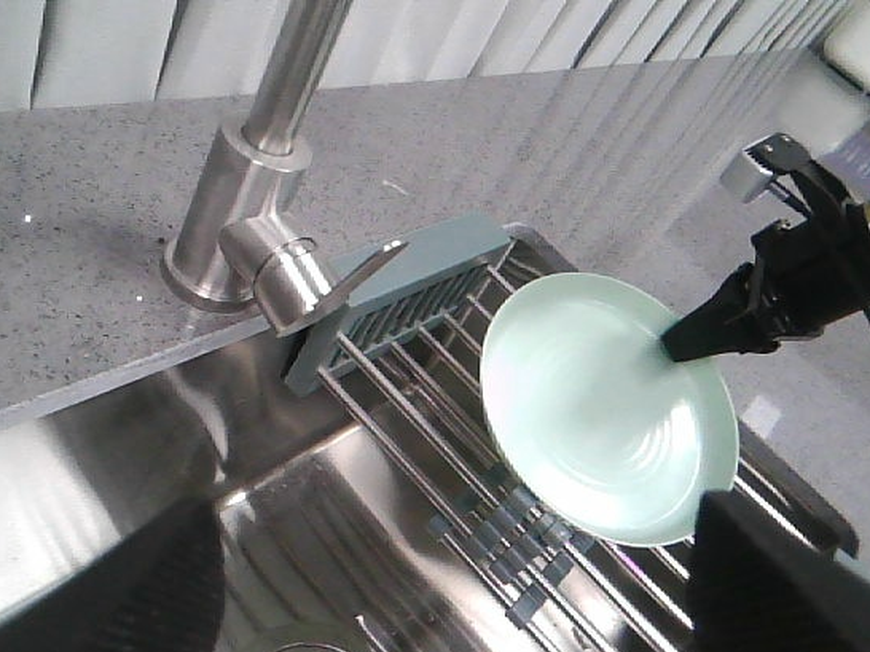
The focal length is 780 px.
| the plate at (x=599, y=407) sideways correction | right: 0.091 m |
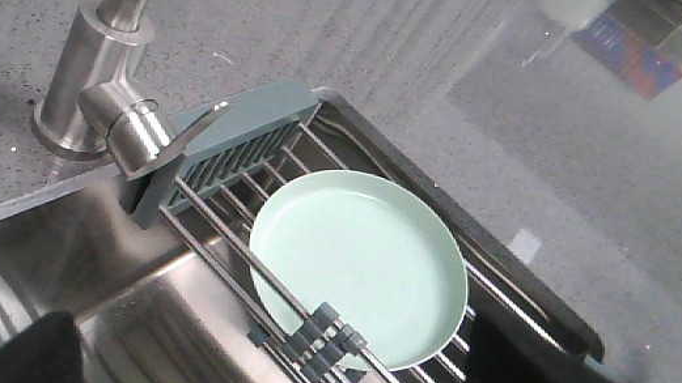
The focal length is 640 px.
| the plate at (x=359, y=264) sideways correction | right: 0.076 m |
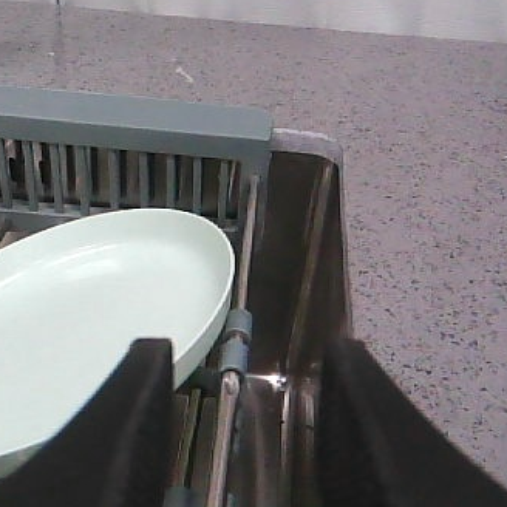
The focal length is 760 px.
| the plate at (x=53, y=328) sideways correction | left: 0.099 m |
